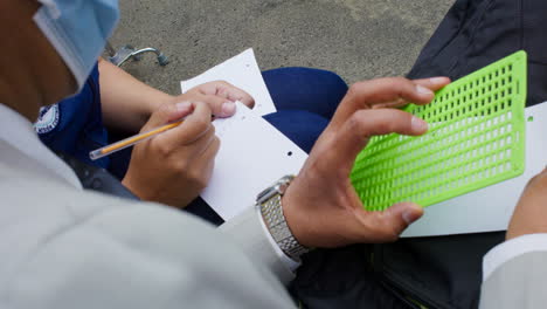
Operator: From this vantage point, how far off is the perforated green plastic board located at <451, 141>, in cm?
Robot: 52.1 centimeters
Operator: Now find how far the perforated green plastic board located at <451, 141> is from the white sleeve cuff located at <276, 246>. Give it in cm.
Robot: 18.9 centimeters
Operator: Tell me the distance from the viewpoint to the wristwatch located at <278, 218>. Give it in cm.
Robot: 61.3 centimeters
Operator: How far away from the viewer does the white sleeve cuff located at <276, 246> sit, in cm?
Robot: 61.4 centimeters
